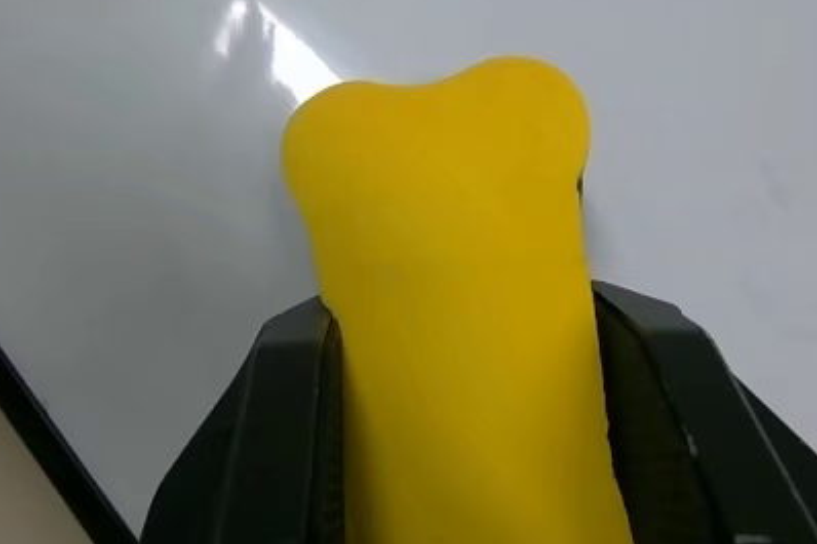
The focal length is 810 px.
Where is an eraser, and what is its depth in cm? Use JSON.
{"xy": [462, 366], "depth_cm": 8.3}
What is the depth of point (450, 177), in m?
0.09
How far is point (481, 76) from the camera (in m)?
0.10
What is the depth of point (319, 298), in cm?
9.2
